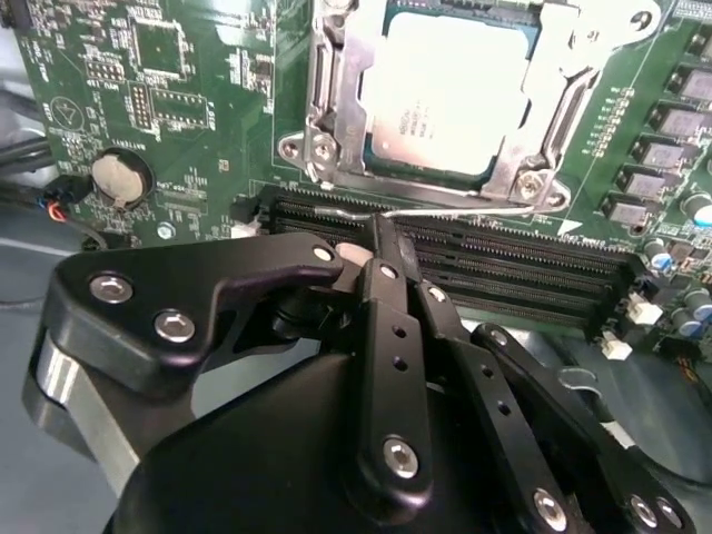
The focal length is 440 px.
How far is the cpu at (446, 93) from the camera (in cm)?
13.1
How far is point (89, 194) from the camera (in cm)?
18.1
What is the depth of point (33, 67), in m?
0.15
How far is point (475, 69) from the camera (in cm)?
12.6
